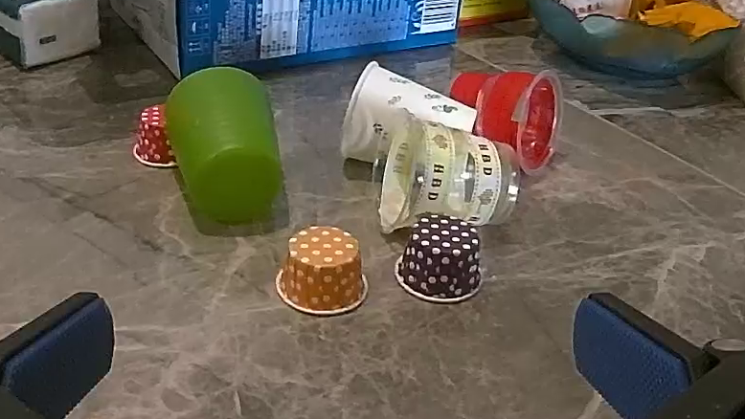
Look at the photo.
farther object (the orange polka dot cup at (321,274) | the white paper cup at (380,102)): The white paper cup.
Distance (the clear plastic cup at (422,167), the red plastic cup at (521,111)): 0.11 m.
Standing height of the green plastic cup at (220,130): 0.07 m.
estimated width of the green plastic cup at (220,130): 0.06 m.
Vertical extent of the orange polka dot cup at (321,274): 0.03 m.
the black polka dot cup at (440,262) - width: 0.04 m.
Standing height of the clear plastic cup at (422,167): 0.06 m.
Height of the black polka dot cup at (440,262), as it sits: 0.03 m.
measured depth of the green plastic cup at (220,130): 0.41 m.
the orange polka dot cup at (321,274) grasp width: 0.04 m.
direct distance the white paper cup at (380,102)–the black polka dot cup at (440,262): 0.13 m.
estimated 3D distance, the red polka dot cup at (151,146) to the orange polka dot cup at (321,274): 0.18 m.
